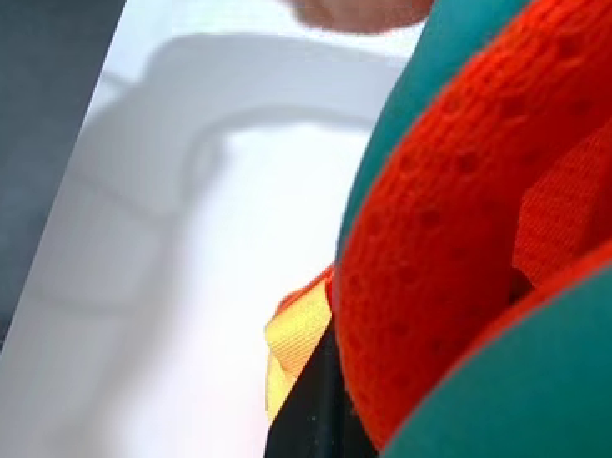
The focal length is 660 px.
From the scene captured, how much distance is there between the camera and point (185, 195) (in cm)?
31.5

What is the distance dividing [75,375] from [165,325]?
0.04 metres

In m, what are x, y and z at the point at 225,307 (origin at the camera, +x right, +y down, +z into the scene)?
(-0.032, 0.032, 0.275)

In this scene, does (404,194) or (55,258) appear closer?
(404,194)

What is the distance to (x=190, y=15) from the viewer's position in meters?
0.41

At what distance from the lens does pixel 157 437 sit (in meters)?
0.24

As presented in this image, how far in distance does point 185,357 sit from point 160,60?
0.620 feet

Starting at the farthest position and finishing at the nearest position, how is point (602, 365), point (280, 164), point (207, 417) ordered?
1. point (280, 164)
2. point (207, 417)
3. point (602, 365)

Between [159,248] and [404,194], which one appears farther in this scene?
[159,248]

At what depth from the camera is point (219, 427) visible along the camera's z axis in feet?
0.79

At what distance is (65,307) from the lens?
0.28m

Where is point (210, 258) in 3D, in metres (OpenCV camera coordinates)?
(-0.040, 0.013, 0.291)

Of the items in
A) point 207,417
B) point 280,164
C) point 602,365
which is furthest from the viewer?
point 280,164

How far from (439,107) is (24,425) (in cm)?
23.5

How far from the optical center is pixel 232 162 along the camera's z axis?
12.91 inches

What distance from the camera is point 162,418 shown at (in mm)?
245

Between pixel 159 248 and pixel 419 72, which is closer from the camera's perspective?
pixel 419 72

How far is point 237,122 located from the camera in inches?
13.67

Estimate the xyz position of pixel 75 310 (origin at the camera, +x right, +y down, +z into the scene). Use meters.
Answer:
(-0.090, 0.032, 0.275)

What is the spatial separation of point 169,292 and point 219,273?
21 mm

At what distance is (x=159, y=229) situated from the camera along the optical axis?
30.2cm

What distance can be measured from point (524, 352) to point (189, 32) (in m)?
0.38
